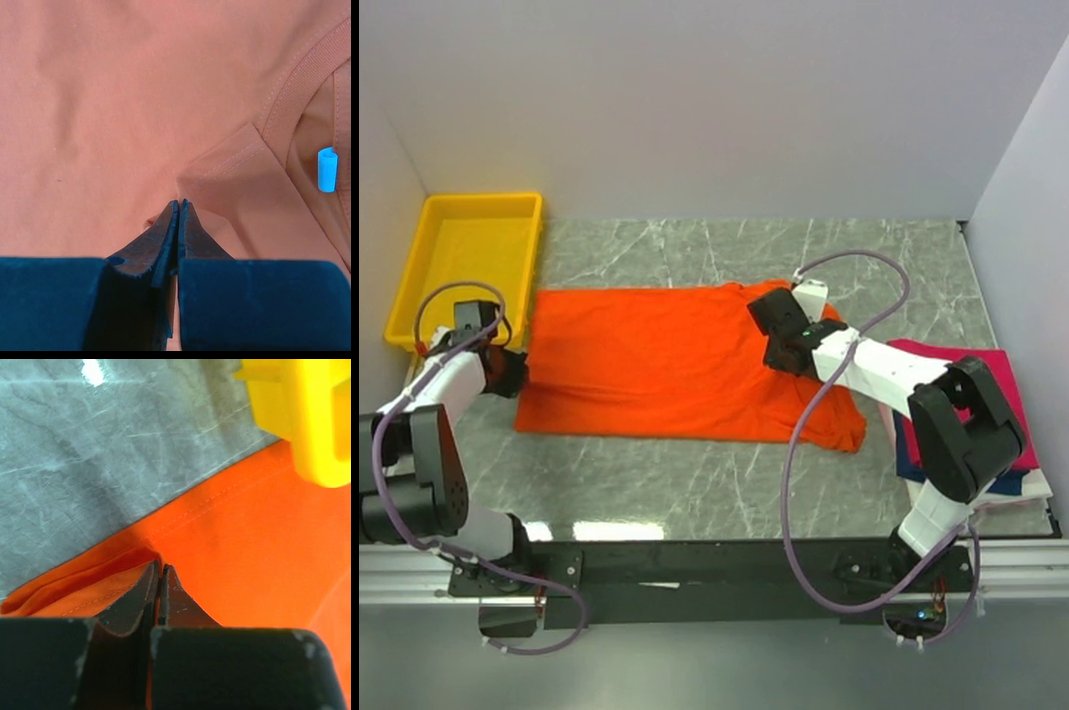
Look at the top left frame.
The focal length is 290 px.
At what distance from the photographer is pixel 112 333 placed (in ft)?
0.132

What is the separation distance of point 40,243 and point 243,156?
0.164 meters

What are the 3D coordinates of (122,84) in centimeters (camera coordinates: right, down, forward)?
(-3.5, -6.1, 19.4)

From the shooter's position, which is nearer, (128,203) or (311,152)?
(311,152)

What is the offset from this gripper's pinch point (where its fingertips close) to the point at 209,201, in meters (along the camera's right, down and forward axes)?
(0.020, 0.000, 0.044)

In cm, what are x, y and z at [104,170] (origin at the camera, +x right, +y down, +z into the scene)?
(-5.0, -0.3, 20.6)

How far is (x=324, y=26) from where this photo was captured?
0.551 ft

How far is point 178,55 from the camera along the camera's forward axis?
0.187 metres

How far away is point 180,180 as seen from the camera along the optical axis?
198 mm

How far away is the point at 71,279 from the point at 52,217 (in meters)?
0.201

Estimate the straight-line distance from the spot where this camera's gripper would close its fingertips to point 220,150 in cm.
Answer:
6.1

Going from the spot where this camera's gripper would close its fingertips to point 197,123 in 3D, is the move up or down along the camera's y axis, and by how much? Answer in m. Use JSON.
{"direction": "up", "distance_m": 0.052}

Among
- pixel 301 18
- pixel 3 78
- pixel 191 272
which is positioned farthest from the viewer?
pixel 3 78

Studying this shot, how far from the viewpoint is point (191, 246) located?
0.089 metres

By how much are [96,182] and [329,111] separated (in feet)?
0.526

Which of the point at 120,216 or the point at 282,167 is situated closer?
the point at 282,167

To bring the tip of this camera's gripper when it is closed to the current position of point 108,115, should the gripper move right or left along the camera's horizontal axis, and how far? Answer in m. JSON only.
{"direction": "left", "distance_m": 0.048}

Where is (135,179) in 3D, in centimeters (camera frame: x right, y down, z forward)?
(-2.8, 0.2, 20.4)

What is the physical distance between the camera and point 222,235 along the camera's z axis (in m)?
0.192

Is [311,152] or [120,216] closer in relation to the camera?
[311,152]

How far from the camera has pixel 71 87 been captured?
199 millimetres

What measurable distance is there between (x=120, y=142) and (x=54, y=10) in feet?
0.318

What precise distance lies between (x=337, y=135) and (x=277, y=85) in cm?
4.8

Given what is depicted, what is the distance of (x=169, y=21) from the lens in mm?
184

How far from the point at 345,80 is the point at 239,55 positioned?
2.60 inches

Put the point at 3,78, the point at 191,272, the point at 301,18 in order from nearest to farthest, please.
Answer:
the point at 191,272
the point at 301,18
the point at 3,78

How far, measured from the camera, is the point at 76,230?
8.53 inches
